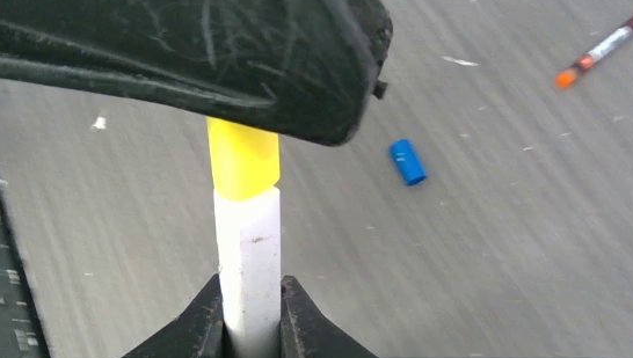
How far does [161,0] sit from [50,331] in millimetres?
365

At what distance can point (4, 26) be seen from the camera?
6.7 cm

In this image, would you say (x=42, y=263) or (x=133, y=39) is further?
(x=42, y=263)

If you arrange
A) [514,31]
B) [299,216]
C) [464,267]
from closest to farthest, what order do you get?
[464,267]
[299,216]
[514,31]

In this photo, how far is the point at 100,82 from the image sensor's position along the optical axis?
6.8 centimetres

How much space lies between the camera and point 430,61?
0.402 metres

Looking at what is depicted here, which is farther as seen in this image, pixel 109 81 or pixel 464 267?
pixel 464 267

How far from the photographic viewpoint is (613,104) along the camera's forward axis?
376 millimetres

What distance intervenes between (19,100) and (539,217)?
43.3 cm

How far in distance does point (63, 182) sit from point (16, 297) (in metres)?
0.099

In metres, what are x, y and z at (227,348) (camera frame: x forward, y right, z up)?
(0.108, -0.020, -0.038)

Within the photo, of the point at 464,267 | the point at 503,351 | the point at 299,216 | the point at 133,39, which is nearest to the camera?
the point at 133,39

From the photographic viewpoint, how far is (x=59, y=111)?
16.56 inches

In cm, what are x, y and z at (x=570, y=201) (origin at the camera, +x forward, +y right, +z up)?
(35.3, 16.9, -1.6)

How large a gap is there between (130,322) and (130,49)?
1.069 feet

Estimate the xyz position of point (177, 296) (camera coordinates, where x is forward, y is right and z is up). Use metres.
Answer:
(0.352, -0.101, -0.085)

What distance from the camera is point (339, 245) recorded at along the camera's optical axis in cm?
35.6

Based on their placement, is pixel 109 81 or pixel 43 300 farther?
pixel 43 300

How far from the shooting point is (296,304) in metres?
0.112

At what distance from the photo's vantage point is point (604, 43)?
0.385 metres

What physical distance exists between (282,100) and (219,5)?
14 mm

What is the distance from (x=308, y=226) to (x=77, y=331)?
0.190 meters

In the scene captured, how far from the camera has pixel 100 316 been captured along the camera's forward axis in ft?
1.152
